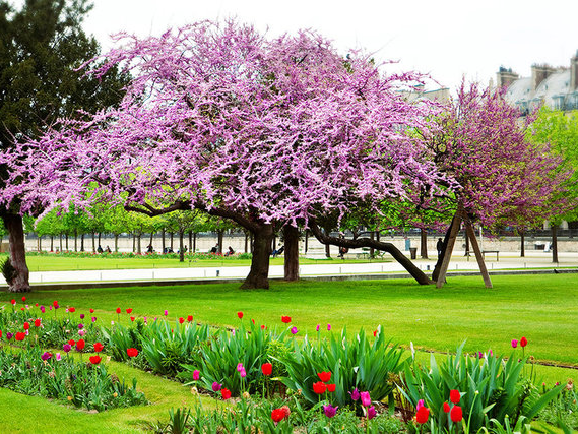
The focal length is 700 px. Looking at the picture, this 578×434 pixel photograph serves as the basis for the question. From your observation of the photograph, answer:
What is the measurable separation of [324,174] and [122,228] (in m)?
48.1

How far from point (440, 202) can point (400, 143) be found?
5765 millimetres

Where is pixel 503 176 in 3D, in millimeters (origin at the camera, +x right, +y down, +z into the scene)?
(6772, -1284, 22044)

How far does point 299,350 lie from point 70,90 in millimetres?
17212

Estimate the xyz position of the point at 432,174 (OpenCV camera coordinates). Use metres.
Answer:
(4.46, -1.33, 21.71)

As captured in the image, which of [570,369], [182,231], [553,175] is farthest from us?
[182,231]

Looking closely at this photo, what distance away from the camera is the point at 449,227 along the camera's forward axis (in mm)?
25613

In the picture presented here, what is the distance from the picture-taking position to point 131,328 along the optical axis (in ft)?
30.6

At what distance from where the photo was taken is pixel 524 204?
23.8m

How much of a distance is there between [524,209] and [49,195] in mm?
15558

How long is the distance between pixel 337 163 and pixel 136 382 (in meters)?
14.7

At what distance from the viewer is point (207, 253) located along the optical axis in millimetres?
63766

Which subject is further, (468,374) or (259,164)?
(259,164)

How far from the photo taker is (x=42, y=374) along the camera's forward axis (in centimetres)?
789

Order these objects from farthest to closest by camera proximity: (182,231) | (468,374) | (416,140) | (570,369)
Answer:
(182,231)
(416,140)
(570,369)
(468,374)

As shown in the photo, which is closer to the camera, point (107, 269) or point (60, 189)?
point (60, 189)

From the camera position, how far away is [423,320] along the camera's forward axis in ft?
47.2

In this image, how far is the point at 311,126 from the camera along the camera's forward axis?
20.0 m

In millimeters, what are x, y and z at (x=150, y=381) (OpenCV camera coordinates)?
(-1635, 1947, 8209)

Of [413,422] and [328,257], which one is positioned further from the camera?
[328,257]

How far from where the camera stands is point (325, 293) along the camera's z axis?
22030 mm

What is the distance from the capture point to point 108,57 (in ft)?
74.1

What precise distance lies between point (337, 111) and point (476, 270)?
17.4 m
